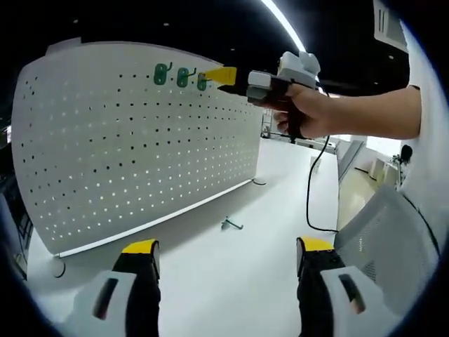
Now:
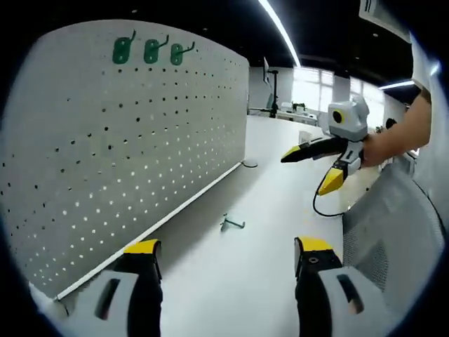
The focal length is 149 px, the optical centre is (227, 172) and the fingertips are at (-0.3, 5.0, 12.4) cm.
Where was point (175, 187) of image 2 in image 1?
[181, 191]
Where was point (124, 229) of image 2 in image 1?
[131, 215]
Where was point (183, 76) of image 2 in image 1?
[206, 99]
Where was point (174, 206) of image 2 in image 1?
[179, 206]
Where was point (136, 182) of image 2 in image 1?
[148, 180]
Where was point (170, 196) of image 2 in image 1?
[176, 198]
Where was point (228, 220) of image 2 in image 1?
[229, 221]
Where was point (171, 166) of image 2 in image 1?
[180, 172]
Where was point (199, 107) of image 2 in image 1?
[216, 125]
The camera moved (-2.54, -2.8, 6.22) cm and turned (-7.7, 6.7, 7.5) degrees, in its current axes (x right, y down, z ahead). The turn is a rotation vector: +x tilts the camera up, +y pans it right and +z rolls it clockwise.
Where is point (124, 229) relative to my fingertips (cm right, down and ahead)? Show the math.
Same point in image 1: (131, 215)
Lens distortion: too large to triangulate
Depth ≈ 19.5 cm
Right of the camera ≈ -17.5 cm
Down from the camera ≈ 9.9 cm
Offset = (right, down, depth) - fingertips = (-17.5, 9.9, 19.5) - (-0.3, 5.0, 12.4) = (-17.2, 4.9, 7.1) cm
Between the fingers? no
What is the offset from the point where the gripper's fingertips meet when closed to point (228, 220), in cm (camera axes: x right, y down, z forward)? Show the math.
Same point in image 1: (229, 221)
Lens distortion: small
Without the rotation = (229, 221) rotated by (7.7, -6.7, -7.5) degrees = (217, 200)
Disparity in y = 200 - 220 = -20 px
Pixels from centre = 200 - 172 = 28 px
Depth = (focal length * move down - pixels from centre * move ahead) / disparity = (149 * (-2.8) - 28 * 6.22) / (-20) = (-417.2 - 174.16) / (-20) = -591.36 / (-20) = 29.6 cm
Right of the camera ≈ 0.3 cm
Down from the camera ≈ 9.9 cm
Offset = (right, down, depth) - fingertips = (0.3, 9.9, 29.6) - (-0.3, 5.0, 12.4) = (0.6, 4.9, 17.2) cm
Between the fingers? no
